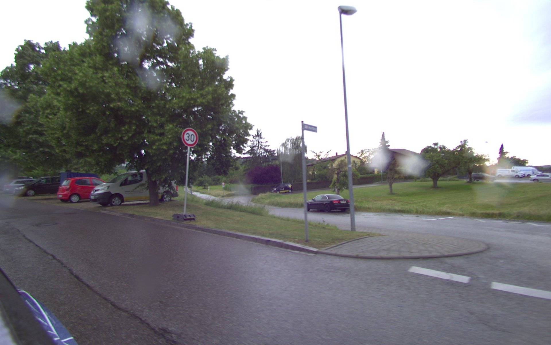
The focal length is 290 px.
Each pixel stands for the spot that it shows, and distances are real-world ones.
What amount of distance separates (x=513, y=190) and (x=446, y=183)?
1676 cm

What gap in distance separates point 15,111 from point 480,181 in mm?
65653

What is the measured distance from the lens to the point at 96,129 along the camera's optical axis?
38.8ft

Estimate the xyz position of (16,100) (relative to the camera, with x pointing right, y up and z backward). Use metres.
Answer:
(-19.37, 5.26, -21.78)

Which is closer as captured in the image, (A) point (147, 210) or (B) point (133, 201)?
(A) point (147, 210)

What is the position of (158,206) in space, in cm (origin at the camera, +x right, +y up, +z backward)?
(-544, -165, -1379)

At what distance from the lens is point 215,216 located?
35.5 ft

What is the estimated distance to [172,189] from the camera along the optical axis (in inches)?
537

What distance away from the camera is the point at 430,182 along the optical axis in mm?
55599

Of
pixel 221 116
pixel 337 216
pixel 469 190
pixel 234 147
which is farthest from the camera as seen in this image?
pixel 469 190

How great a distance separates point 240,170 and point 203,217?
427cm

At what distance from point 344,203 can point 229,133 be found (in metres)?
12.4

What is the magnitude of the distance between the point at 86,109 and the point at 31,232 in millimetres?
4051

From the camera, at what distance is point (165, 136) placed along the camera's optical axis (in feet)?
34.1

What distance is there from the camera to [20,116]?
60.4 feet

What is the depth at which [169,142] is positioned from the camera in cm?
1017

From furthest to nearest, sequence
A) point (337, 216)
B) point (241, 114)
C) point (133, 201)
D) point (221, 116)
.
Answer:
point (337, 216)
point (133, 201)
point (241, 114)
point (221, 116)

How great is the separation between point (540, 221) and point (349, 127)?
30.0 feet

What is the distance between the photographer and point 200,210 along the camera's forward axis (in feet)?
42.1

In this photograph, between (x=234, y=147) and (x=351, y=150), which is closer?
(x=351, y=150)

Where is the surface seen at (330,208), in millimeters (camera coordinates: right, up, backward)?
(4497, -2747, -21713)

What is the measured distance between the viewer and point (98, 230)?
33.3ft

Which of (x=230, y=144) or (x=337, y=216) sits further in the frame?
(x=337, y=216)
